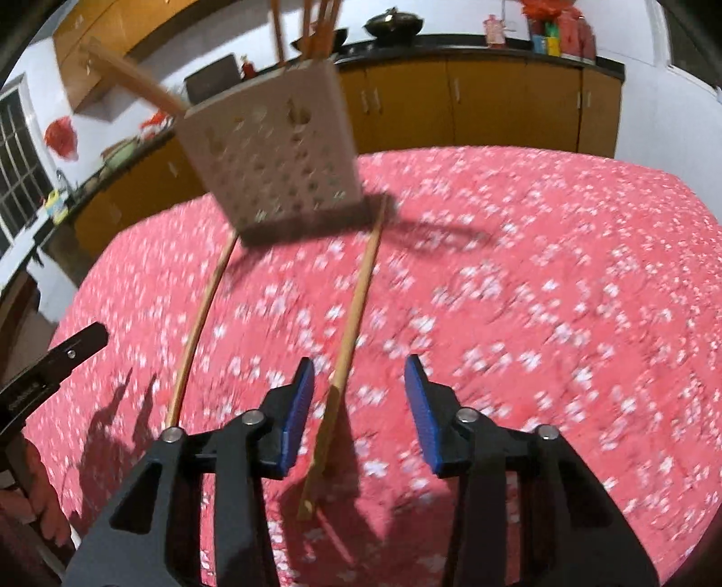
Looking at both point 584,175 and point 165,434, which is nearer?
point 165,434

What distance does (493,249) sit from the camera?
0.187 metres

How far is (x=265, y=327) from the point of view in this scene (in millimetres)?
183

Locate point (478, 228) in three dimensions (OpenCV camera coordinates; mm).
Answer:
(95, -52, 206)

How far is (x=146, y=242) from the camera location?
0.345 m

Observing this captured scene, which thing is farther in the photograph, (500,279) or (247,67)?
(247,67)

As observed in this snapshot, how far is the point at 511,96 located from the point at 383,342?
57.25 inches

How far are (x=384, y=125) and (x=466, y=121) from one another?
1.326 ft

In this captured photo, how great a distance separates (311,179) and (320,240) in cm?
5.4

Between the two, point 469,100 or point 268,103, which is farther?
point 469,100

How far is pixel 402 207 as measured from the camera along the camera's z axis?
0.242 metres

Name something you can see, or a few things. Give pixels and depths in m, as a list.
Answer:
- pale perforated holder (275, 157): 0.184 m

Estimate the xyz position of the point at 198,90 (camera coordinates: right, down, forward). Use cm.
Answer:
(-109.4, -136.4, 126.3)

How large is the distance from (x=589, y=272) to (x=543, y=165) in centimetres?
18.9

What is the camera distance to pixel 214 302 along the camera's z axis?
0.212 m

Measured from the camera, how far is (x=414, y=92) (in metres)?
1.005

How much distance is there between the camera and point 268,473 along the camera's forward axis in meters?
0.064

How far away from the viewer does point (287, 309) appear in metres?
0.189
